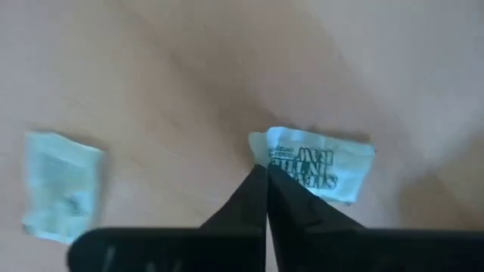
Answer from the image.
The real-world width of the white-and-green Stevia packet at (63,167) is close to 1.4 inches.
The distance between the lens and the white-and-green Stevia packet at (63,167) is 4.4 inches.
